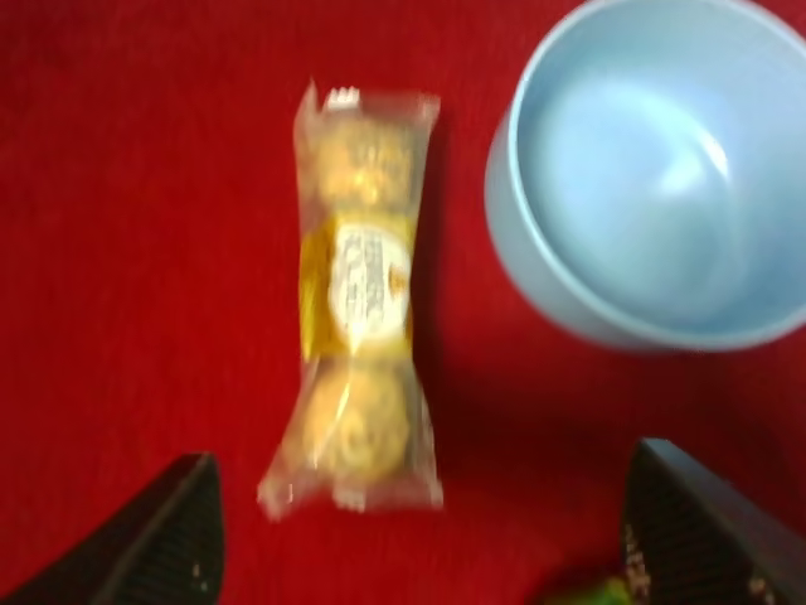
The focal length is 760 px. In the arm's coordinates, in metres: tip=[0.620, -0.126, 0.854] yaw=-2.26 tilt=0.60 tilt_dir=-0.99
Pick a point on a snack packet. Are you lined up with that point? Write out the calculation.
Snack packet: pixel (357, 446)
Spot straight below the gripper: (352, 467)
Offset right in the picture ≈ 0.001 m
Offset up in the picture ≈ 0.006 m
Picture right, in the arm's axes = (cos(yaw), sin(yaw)) = (cos(-2.26), sin(-2.26)) = (-0.636, -0.772)
Picture up, in the arm's axes = (-sin(yaw), cos(yaw)) = (0.772, -0.636)
Move = offset right × picture right + offset up × picture up = 0.001 × (-0.636, -0.772) + 0.006 × (0.772, -0.636) = (0.004, -0.005) m
Target = tip + move = (0.620, -0.126) + (0.004, -0.005) = (0.624, -0.131) m
Distance to move = √(0.004² + (-0.005)²) = 0.006 m
Lined up (within 0.02 m)? 0.006 < 0.02, so yes
